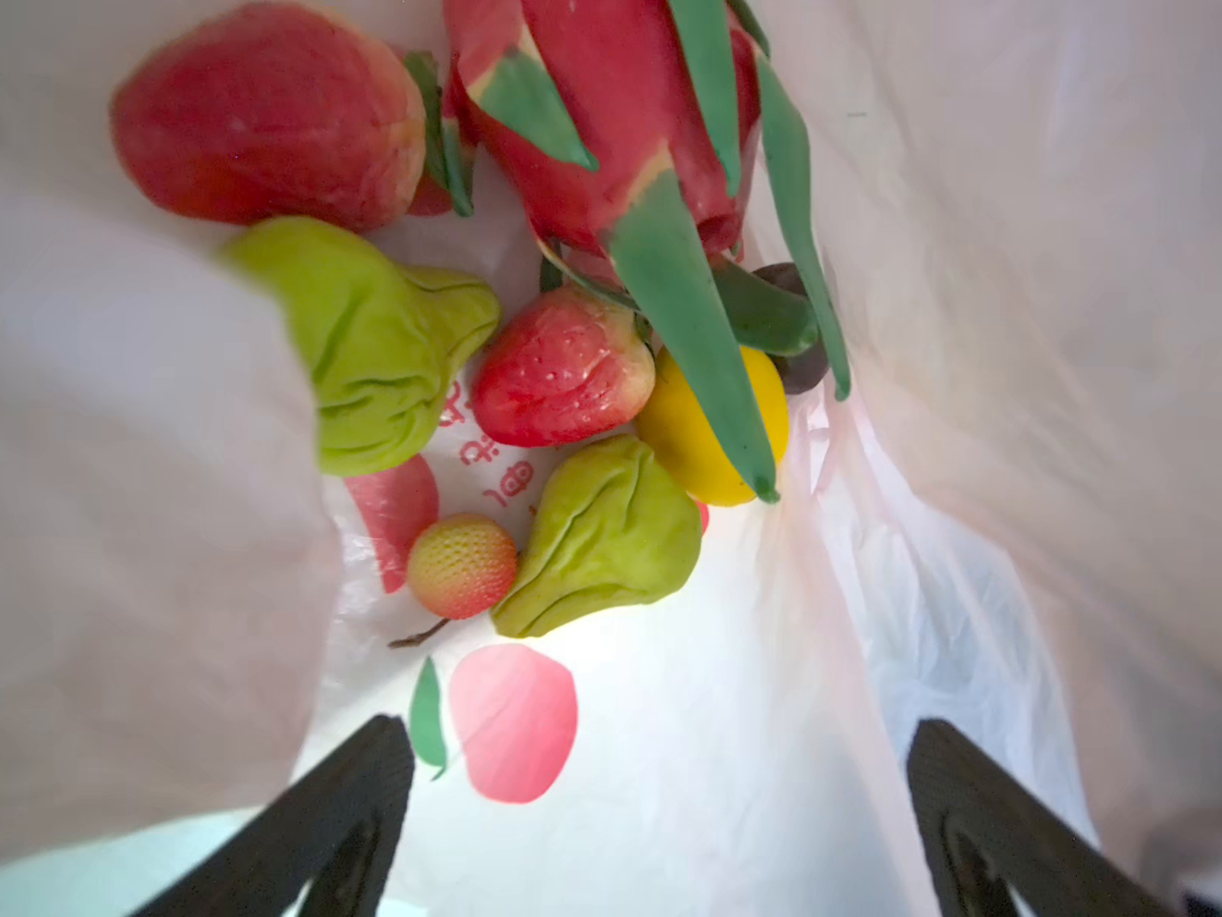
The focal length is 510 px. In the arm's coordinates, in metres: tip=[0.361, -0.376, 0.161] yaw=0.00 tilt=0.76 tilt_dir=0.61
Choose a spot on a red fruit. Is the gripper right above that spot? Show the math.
Red fruit: pixel (271, 111)
Where the gripper would land: (460, 597)
Offset right in the image ≈ -0.050 m
Offset up in the image ≈ 0.127 m
Image right, in the arm's axes = (cos(yaw), sin(yaw)) = (cos(0.00), sin(0.00)) = (1.000, 0.000)
Image up, in the arm's axes = (-sin(yaw), cos(yaw)) = (0.000, 1.000)
Move = offset right × image right + offset up × image up = -0.050 × (1.000, 0.000) + 0.127 × (0.000, 1.000) = (-0.050, 0.127) m
Target = tip + move = (0.361, -0.376) + (-0.050, 0.127) = (0.311, -0.249) m
Length of the move = √((-0.050)² + 0.127²) = 0.136 m
Lined up (within 0.02 m)? 0.136 ≥ 0.02, so no
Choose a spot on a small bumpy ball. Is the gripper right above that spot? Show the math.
Small bumpy ball: pixel (460, 566)
Where the gripper would land: (460, 597)
Offset right in the image ≈ 0.000 m
Offset up in the image ≈ 0.010 m
Image right, in the arm's axes = (cos(yaw), sin(yaw)) = (cos(0.00), sin(0.00)) = (1.000, 0.000)
Image up, in the arm's axes = (-sin(yaw), cos(yaw)) = (0.000, 1.000)
Move = offset right × image right + offset up × image up = 0.000 × (1.000, 0.000) + 0.010 × (0.000, 1.000) = (0.000, 0.010) m
Target = tip + move = (0.361, -0.376) + (0.000, 0.010) = (0.361, -0.366) m
Length of the move = √(0.000² + 0.010²) = 0.010 m
Lined up (within 0.02 m)? 0.010 < 0.02, so yes
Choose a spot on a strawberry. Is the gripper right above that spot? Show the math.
Strawberry: pixel (561, 369)
Where the gripper would land: (460, 597)
Offset right in the image ≈ 0.036 m
Offset up in the image ≈ 0.076 m
Image right, in the arm's axes = (cos(yaw), sin(yaw)) = (cos(0.00), sin(0.00)) = (1.000, 0.000)
Image up, in the arm's axes = (-sin(yaw), cos(yaw)) = (0.000, 1.000)
Move = offset right × image right + offset up × image up = 0.036 × (1.000, 0.000) + 0.076 × (0.000, 1.000) = (0.036, 0.076) m
Target = tip + move = (0.361, -0.376) + (0.036, 0.076) = (0.397, -0.300) m
Length of the move = √(0.036² + 0.076²) = 0.084 m
Lined up (within 0.02 m)? 0.084 ≥ 0.02, so no
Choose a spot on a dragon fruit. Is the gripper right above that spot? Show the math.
Dragon fruit: pixel (628, 119)
Where the gripper would land: (460, 597)
Offset right in the image ≈ 0.028 m
Offset up in the image ≈ 0.134 m
Image right, in the arm's axes = (cos(yaw), sin(yaw)) = (cos(0.00), sin(0.00)) = (1.000, 0.000)
Image up, in the arm's axes = (-sin(yaw), cos(yaw)) = (0.000, 1.000)
Move = offset right × image right + offset up × image up = 0.028 × (1.000, 0.000) + 0.134 × (0.000, 1.000) = (0.028, 0.134) m
Target = tip + move = (0.361, -0.376) + (0.028, 0.134) = (0.389, -0.242) m
Length of the move = √(0.028² + 0.134²) = 0.137 m
Lined up (within 0.02 m)? 0.137 ≥ 0.02, so no
